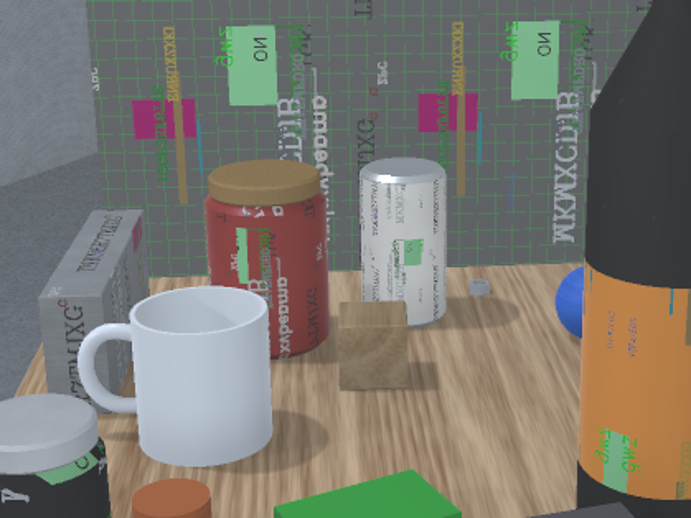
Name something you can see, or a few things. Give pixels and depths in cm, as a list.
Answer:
- can (404,236): 94.9 cm

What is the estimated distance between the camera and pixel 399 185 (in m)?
0.936

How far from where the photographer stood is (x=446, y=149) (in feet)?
4.342

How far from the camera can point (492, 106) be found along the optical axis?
1.310 metres

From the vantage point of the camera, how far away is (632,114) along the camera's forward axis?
591 mm

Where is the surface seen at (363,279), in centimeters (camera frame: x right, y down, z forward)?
(1.4, 1.6, 98.5)

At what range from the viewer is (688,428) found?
0.626 meters

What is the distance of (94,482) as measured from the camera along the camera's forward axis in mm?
619

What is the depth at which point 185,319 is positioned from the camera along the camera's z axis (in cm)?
82.9

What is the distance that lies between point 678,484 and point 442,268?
0.369 meters

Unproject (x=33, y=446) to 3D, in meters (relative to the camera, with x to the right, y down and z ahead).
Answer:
(-0.143, 0.086, 0.596)

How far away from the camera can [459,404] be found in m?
0.846
